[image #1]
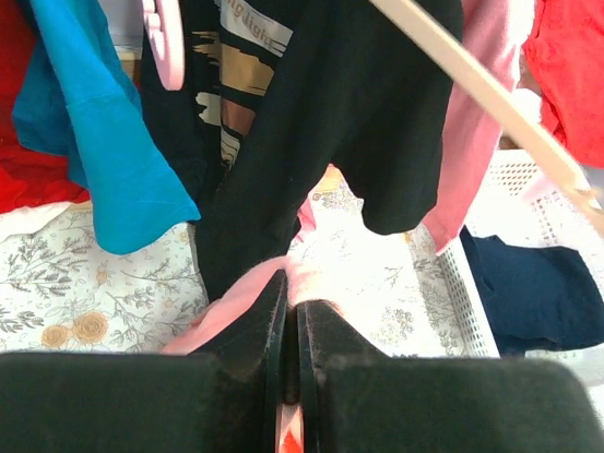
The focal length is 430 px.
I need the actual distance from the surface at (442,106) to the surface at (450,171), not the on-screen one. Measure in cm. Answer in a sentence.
The direct distance between the surface at (442,106) and the surface at (450,171) works out to 10.3 cm.
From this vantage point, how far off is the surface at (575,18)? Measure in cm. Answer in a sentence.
Looking through the camera, the surface at (575,18) is about 70.4 cm away.
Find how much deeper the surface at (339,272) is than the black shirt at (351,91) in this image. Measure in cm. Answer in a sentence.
The difference in camera distance, the surface at (339,272) minus the black shirt at (351,91), is 32.6 cm.
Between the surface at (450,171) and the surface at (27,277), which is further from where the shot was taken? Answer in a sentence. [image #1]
Seen from the camera, of the surface at (27,277) and the surface at (450,171) the further one is the surface at (27,277).
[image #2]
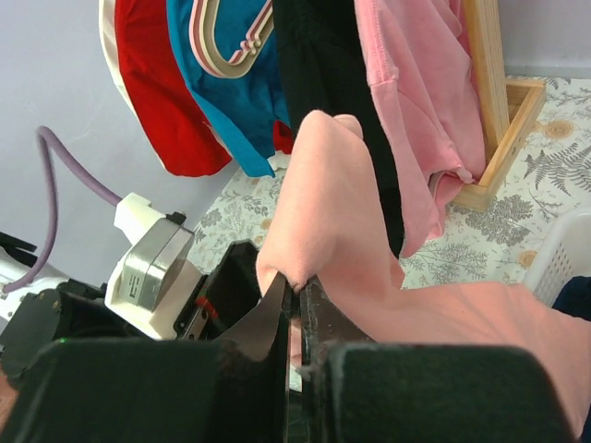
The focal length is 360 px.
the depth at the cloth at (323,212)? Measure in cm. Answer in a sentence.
The distance from the camera to the cloth at (323,212) is 14.8 cm.
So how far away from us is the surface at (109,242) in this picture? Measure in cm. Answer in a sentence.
From the viewpoint of this photo, the surface at (109,242) is 83.8 cm away.
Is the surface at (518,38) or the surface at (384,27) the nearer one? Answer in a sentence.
Of the surface at (518,38) and the surface at (384,27), nearest the camera position is the surface at (384,27).
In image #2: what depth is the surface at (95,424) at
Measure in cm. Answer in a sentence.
The estimated depth of the surface at (95,424) from the camera is 3.0 cm.
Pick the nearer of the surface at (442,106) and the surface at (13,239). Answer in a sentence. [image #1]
Of the surface at (442,106) and the surface at (13,239), the lower depth value goes to the surface at (442,106).
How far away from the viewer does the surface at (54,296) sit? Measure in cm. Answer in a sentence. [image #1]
The z-distance from the camera to the surface at (54,296) is 52.5 cm.
